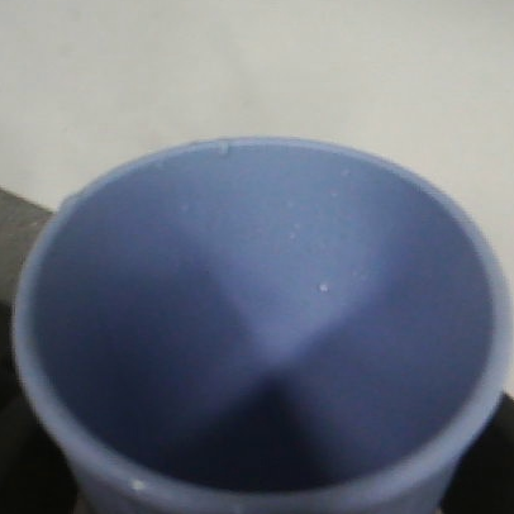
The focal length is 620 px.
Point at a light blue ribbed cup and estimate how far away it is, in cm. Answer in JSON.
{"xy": [261, 317], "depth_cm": 15.3}
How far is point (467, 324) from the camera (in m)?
0.11
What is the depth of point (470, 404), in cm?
8.7
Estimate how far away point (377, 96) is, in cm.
34.4
